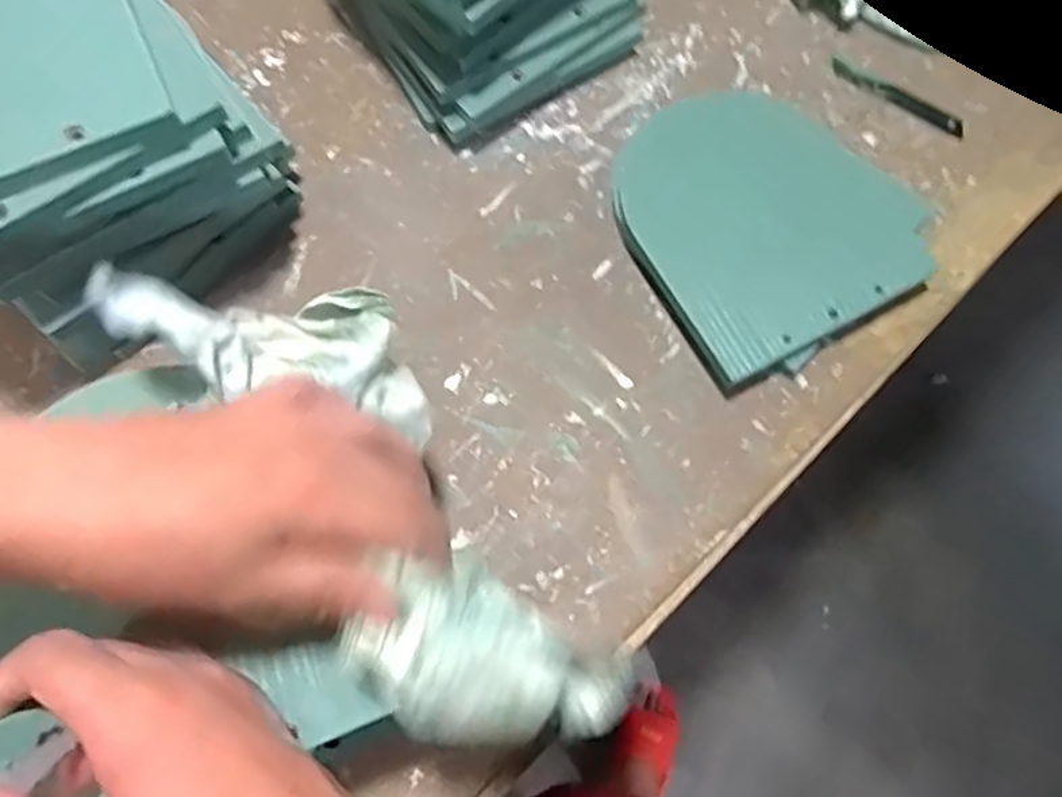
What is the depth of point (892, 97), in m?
0.51
